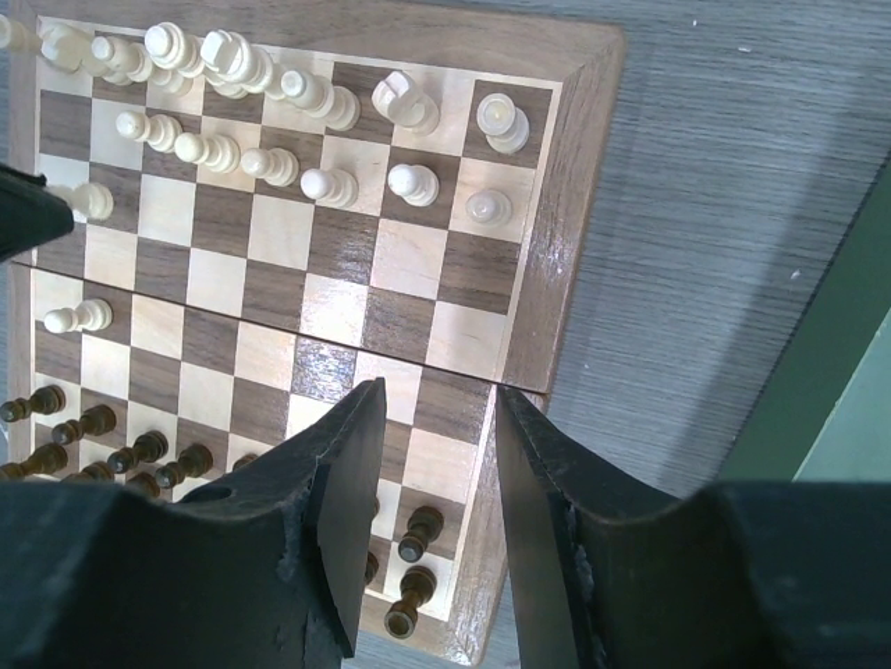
(1) Give me the range from the camera to the chessboard at 248,289. [centimetres]
Solution: about 25.1 centimeters
(2) Which side of the fingers is the chessboard at 248,289 on, and how far over, in centimetres?
Solution: left 9.0 centimeters
(3) Tell me the gap between the fingertips and the dark pawn at 98,421. [centimetres]
Solution: about 22.1 centimeters
